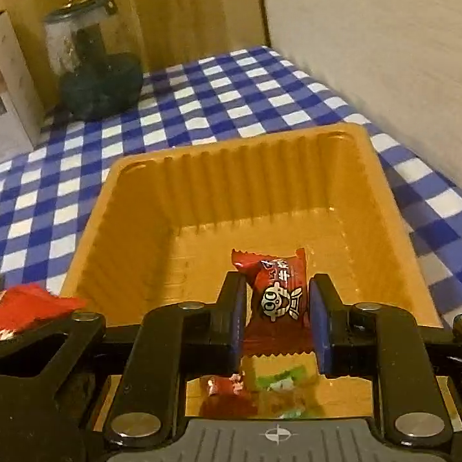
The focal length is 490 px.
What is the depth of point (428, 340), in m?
0.087
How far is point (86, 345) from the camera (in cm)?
7.8
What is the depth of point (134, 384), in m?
0.066
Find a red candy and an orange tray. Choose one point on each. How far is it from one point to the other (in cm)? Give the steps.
Red candy: pixel (279, 325), depth ≈ 13.5 cm
Orange tray: pixel (172, 213), depth ≈ 41.1 cm
Offset across the image ≈ 9.0 cm
Depth offset = 41.1 − 13.5 = 27.6 cm
Straight-line distance = √(offset across the image² + depth offset²) = √(9.0² + 27.6²) = 29.0 cm
